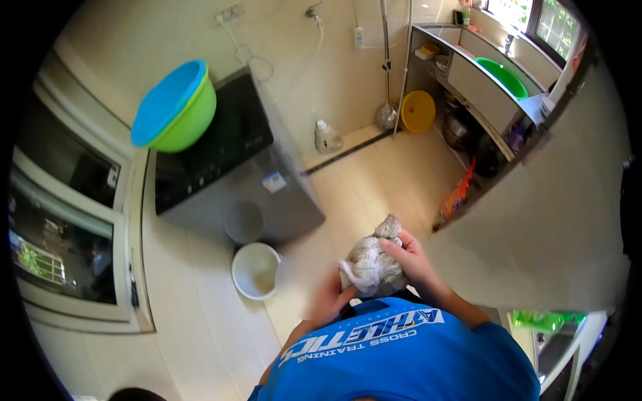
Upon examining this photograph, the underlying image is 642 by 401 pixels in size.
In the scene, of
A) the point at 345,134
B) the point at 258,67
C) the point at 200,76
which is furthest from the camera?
the point at 345,134

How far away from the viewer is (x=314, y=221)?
1315 millimetres

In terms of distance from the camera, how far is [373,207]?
1383mm

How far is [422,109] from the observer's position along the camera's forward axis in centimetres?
142.9

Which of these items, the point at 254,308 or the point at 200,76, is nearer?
the point at 200,76

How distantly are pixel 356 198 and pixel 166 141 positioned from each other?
1180 millimetres

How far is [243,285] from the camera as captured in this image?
109.1 centimetres

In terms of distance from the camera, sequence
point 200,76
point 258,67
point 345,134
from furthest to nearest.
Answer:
1. point 345,134
2. point 258,67
3. point 200,76

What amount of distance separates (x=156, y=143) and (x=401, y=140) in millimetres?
1616

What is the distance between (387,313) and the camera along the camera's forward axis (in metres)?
0.253

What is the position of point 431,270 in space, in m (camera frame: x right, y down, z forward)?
(0.178, 0.105, 0.297)

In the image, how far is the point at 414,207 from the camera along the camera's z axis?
1395 millimetres

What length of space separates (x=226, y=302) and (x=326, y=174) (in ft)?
3.547

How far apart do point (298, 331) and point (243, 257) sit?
943mm

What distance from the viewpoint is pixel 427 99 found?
132.8 centimetres

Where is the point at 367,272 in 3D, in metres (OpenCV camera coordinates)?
(0.066, 0.099, 0.298)

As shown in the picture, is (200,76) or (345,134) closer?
(200,76)

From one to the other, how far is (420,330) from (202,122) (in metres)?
0.745

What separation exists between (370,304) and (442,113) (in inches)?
65.94

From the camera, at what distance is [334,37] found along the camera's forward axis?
2.589 ft

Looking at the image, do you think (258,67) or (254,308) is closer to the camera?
(258,67)

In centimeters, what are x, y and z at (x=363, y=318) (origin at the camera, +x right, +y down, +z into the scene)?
(5.7, 16.0, 26.2)

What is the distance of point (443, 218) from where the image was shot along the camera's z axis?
1.163 meters
